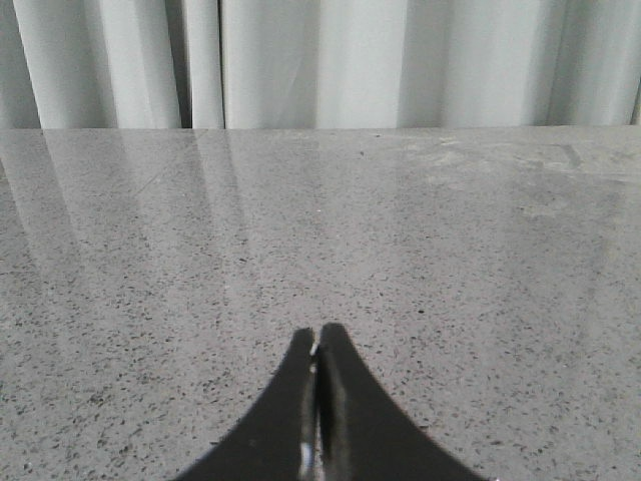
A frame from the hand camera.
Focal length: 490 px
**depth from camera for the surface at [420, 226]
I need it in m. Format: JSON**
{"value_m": 0.377}

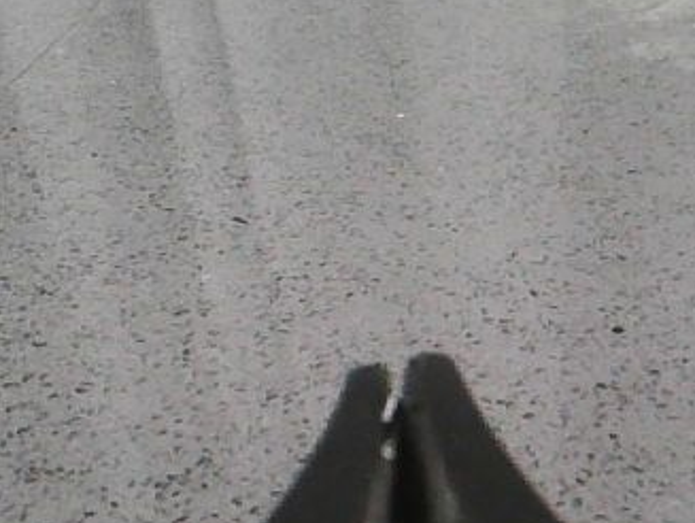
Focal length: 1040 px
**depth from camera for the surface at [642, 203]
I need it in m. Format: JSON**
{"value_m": 0.336}

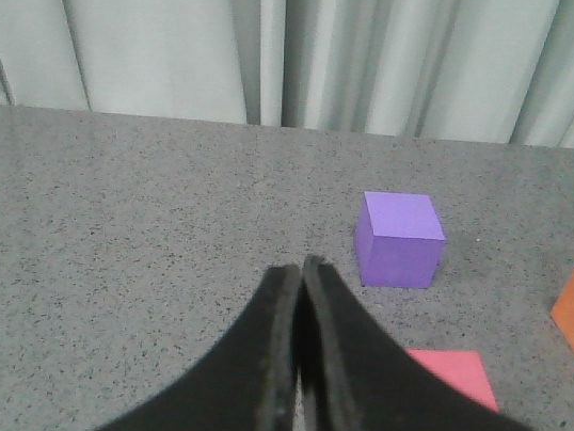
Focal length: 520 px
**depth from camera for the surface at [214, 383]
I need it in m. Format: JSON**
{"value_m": 0.072}

